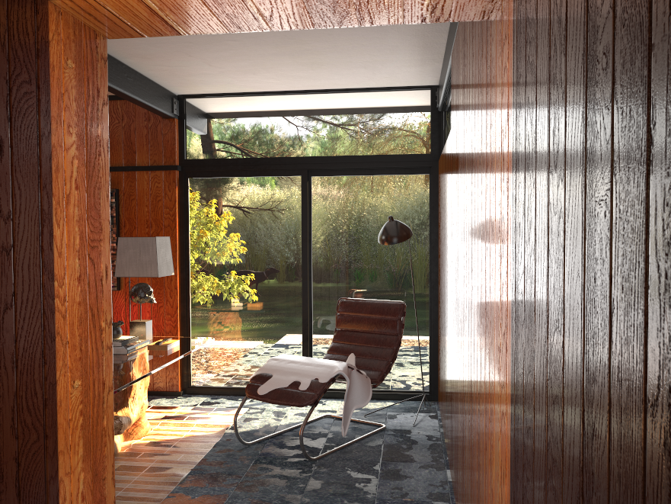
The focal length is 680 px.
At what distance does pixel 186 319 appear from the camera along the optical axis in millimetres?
5792

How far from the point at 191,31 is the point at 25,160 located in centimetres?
64

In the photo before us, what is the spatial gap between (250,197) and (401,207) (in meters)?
1.28

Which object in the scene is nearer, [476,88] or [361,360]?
[476,88]

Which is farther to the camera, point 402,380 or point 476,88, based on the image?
point 402,380

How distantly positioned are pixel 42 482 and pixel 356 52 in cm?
356

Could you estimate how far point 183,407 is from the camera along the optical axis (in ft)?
17.6

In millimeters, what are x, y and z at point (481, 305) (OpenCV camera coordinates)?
(472, 172, 2195)

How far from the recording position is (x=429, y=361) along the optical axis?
222 inches

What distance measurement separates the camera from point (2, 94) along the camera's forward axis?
4.81 feet

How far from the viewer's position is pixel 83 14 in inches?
69.4

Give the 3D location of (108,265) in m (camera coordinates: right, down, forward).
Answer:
(-0.67, 0.04, 1.99)

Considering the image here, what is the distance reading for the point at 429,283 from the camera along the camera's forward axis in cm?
561

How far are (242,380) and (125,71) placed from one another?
2682mm

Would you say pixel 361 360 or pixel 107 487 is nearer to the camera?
pixel 107 487

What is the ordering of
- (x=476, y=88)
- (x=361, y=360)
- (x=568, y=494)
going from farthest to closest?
(x=361, y=360)
(x=476, y=88)
(x=568, y=494)

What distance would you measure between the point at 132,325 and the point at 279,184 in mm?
1756

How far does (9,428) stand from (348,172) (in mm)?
4396

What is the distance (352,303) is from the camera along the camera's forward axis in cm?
518

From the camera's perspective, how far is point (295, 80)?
5.28 m

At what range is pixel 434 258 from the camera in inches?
218

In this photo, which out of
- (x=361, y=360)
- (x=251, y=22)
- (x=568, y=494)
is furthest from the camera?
(x=361, y=360)

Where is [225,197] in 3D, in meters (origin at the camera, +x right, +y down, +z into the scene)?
(-0.94, -0.47, 5.74)
